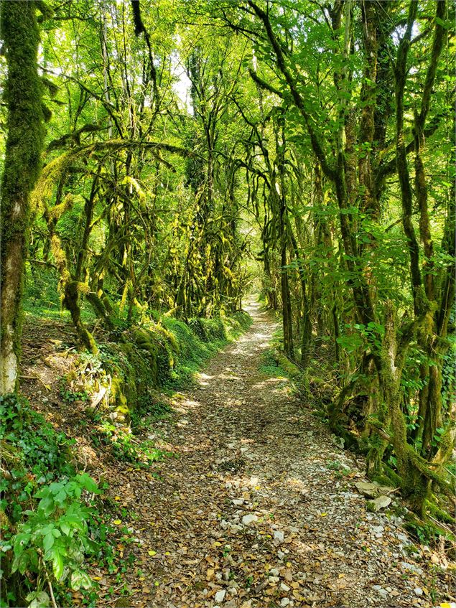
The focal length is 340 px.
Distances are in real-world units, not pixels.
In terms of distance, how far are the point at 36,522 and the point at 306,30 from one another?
7.27 meters

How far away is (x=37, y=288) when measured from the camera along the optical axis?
977cm

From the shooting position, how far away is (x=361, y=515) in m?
4.37

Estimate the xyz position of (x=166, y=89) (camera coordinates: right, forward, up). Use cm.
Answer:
(-166, 913, 583)

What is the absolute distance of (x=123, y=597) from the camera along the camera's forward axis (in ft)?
10.0

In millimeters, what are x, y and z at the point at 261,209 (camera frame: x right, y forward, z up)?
(2671, 26609, 7500)

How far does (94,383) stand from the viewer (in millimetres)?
5520

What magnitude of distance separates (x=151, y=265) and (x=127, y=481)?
20.7ft

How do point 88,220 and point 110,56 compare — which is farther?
point 110,56

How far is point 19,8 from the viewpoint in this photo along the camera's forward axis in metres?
3.71

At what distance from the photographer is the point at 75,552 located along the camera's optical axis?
259 cm

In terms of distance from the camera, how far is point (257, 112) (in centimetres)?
1549

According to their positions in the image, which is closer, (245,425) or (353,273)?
(353,273)

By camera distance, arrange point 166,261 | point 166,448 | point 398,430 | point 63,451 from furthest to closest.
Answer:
point 166,261 > point 166,448 > point 398,430 > point 63,451

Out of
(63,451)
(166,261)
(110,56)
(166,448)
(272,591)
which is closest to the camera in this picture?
(272,591)

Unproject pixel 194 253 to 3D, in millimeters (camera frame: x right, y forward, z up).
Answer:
(-1416, 14109, 2109)

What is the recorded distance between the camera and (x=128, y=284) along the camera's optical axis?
27.1 feet

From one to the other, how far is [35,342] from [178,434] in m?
3.08

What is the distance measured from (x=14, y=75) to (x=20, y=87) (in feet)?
0.43

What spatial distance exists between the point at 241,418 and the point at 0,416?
5133 millimetres

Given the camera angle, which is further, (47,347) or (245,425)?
(245,425)

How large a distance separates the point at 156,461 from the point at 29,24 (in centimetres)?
599

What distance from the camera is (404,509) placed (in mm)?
4621
